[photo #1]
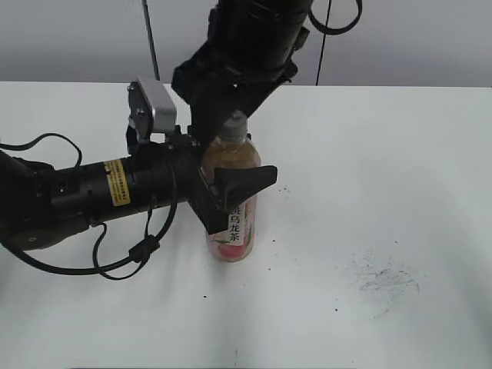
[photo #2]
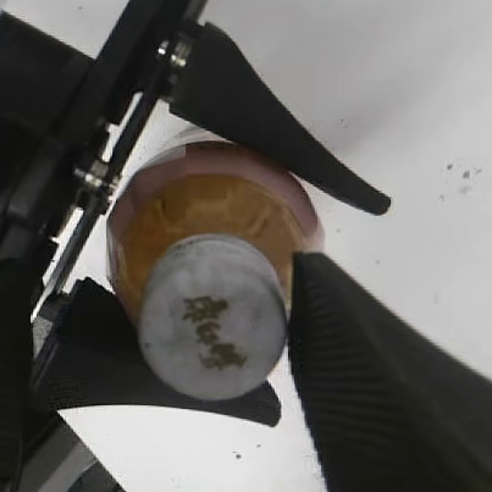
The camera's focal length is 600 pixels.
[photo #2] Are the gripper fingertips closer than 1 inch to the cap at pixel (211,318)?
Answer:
Yes
